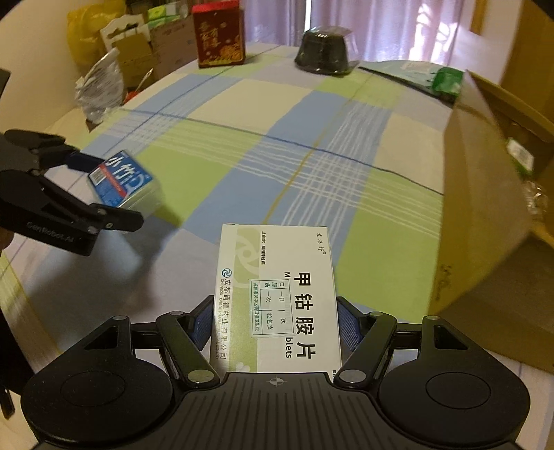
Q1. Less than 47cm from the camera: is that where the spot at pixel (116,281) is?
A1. Yes.

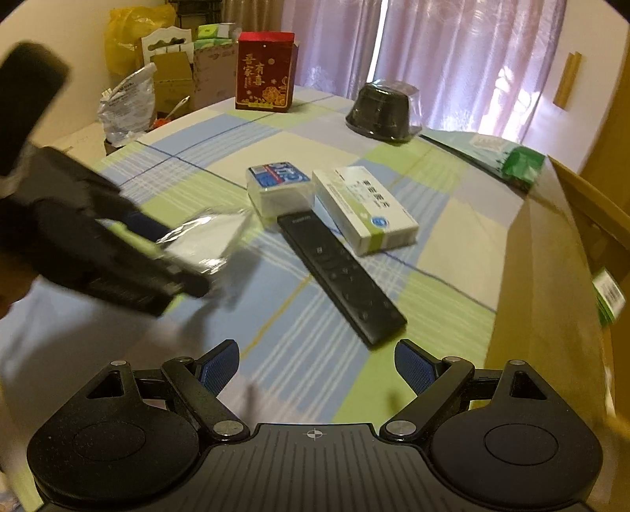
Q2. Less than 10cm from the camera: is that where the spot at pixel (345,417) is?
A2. No.

